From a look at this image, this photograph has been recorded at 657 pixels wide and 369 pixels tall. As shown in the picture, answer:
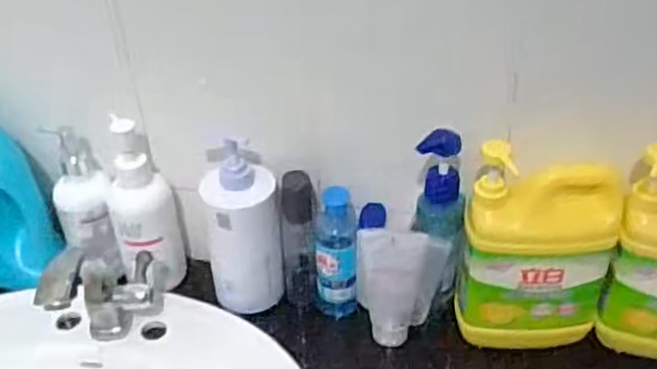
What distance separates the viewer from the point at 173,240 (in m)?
0.83

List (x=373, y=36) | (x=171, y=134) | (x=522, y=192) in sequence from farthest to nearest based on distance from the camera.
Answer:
(x=171, y=134) > (x=373, y=36) > (x=522, y=192)

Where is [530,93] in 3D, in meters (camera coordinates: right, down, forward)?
(0.197, -0.088, 0.684)

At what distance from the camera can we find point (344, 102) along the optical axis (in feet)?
2.65

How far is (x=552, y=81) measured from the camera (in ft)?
2.22

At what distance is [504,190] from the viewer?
0.67 meters

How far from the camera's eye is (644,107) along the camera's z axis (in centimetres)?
66.1

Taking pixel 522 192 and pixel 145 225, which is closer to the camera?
pixel 522 192

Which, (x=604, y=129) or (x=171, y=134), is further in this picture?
(x=171, y=134)

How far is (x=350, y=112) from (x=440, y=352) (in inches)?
12.49

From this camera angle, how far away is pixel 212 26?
86.6 cm

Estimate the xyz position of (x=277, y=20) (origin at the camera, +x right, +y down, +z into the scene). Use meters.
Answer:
(-0.061, -0.194, 0.838)

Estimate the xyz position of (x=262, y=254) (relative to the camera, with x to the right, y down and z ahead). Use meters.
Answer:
(-0.072, 0.076, 0.768)

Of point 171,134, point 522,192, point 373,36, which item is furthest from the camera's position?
point 171,134

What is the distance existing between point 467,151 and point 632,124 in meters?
0.16

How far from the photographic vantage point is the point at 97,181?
81.4cm

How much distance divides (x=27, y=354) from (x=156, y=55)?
382 millimetres

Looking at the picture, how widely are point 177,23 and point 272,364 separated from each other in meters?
0.43

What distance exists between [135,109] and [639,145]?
0.59 metres

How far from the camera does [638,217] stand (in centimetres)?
67.5

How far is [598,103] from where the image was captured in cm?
67.2

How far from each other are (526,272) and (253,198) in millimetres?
288

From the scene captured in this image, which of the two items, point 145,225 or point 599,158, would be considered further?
point 145,225
